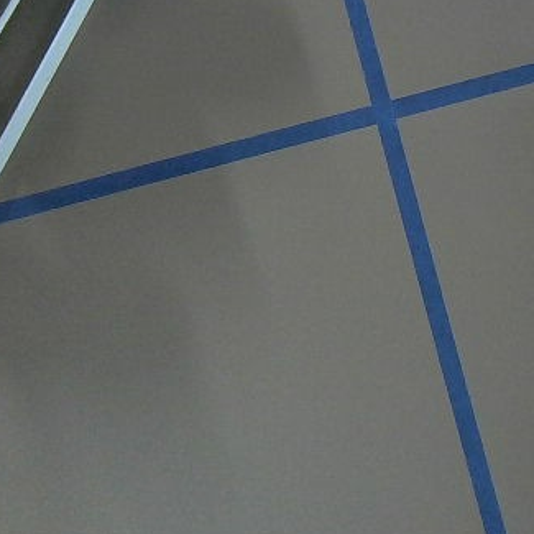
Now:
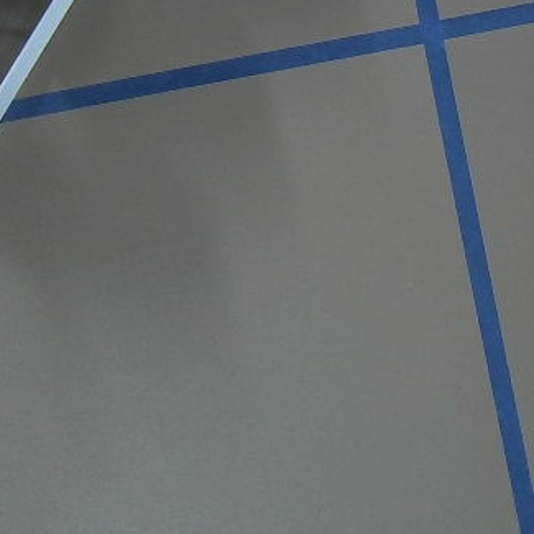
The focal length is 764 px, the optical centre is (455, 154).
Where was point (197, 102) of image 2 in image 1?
[162, 197]
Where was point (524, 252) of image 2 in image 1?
[488, 319]
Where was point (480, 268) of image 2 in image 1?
[446, 338]
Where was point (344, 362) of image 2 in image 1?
[319, 440]
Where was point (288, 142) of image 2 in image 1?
[251, 228]
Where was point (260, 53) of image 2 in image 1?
[219, 145]
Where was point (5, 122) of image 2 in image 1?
out of view
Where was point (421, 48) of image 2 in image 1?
[375, 128]
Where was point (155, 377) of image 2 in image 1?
[135, 468]
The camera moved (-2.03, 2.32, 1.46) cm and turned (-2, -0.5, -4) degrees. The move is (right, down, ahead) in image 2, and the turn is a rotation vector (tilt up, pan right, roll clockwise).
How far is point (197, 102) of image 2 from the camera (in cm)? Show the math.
Same point in image 1: (162, 197)
Lens distortion: small
With the camera's turn undone = (162, 197) rotated by (2, 0.5, 4) degrees = (169, 150)
Parallax in y = 150 - 102 = 48 px
Pixels from centre = 150 - 154 = -4 px
Depth = (focal length * move down - pixels from centre * move ahead) / parallax = (764 * 2.32 - (-4) * 1.46) / 48 = (1772.48 - (-5.84)) / 48 = 1778.32 / 48 = 37.0 cm
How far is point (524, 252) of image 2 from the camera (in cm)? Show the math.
Same point in image 1: (488, 319)
Lens distortion: small
With the camera's turn undone = (488, 319) rotated by (2, 0.5, 4) degrees = (484, 293)
Parallax in y = 293 - 252 = 41 px
Pixels from centre = 293 - 154 = 139 px
Depth = (focal length * move down - pixels from centre * move ahead) / parallax = (764 * 2.32 - 139 * 1.46) / 41 = (1772.48 - 202.94) / 41 = 1569.54 / 41 = 38.3 cm
